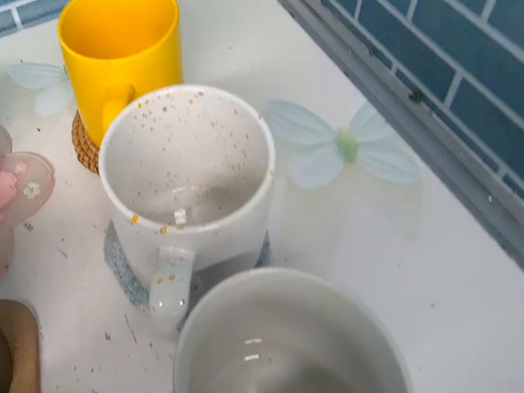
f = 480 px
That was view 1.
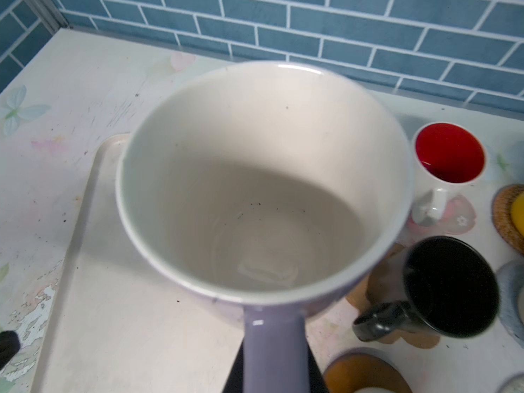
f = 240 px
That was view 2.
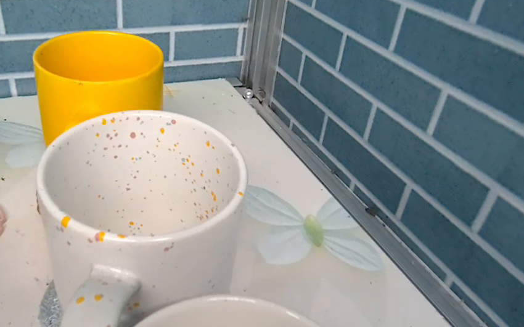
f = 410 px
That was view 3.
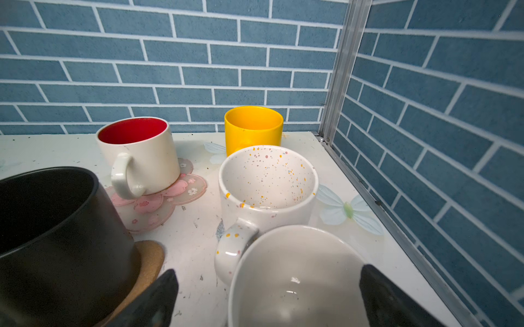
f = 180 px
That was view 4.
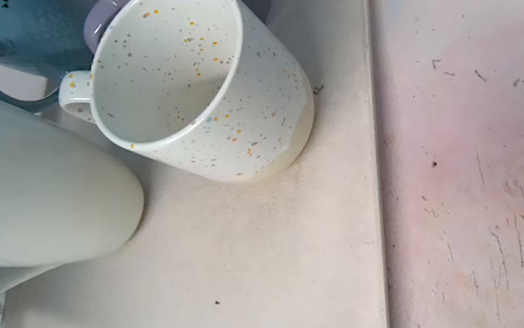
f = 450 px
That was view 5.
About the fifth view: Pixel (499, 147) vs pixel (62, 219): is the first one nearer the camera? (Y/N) Y.
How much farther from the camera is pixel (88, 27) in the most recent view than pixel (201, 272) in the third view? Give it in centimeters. 15.6 centimetres.
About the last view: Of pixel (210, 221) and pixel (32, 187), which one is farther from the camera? Pixel (210, 221).
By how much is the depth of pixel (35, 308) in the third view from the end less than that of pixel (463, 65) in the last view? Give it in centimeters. 4.5 centimetres.
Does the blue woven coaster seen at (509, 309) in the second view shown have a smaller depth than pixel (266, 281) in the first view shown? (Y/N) N.
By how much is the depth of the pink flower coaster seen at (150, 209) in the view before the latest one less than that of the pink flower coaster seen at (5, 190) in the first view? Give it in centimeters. 8.7 centimetres.
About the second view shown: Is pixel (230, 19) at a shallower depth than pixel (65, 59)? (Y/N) Y.
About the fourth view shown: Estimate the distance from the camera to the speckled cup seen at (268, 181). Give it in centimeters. 22.5 centimetres.
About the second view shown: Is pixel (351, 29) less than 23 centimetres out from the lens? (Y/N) N.
